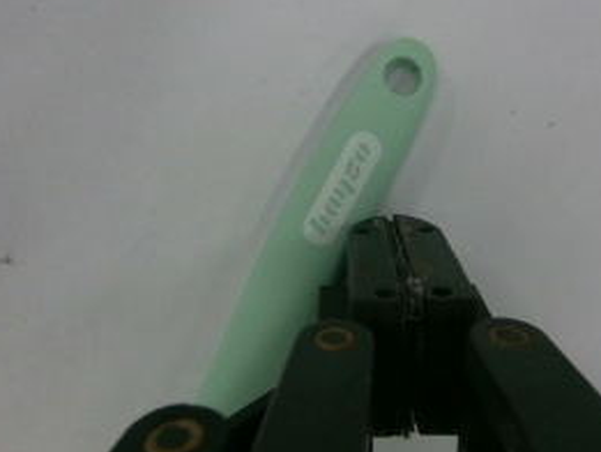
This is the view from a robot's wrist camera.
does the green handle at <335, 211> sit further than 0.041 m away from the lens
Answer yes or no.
yes

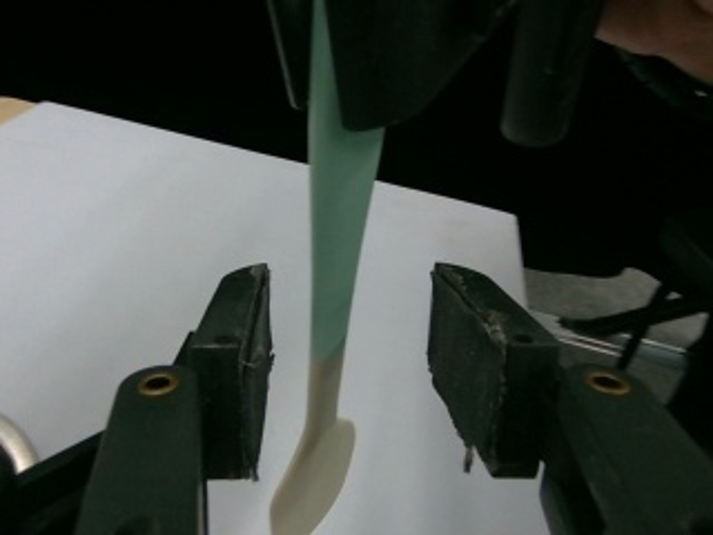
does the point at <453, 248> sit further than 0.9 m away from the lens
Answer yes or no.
no

